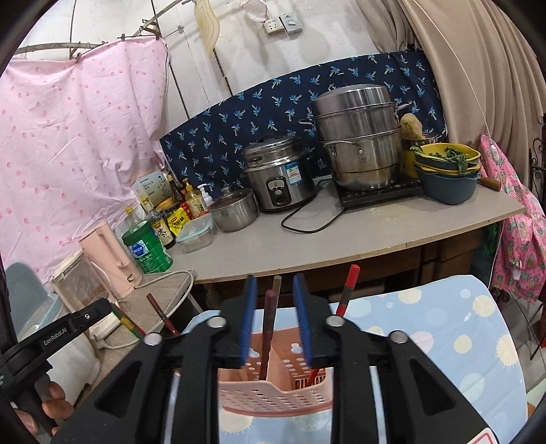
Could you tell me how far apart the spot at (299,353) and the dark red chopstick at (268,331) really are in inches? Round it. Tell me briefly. roughly 3 inches
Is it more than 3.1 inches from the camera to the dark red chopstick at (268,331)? Yes
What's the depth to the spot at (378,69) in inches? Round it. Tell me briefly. 26 inches or so.
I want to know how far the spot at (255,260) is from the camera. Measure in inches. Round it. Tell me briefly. 22 inches, roughly.
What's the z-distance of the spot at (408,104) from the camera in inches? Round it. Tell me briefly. Roughly 26 inches from the viewpoint.
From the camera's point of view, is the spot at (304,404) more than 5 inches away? Yes
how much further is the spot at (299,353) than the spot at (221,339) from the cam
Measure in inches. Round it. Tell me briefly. Close to 6 inches.
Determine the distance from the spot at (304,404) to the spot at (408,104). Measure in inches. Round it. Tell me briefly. ~41 inches
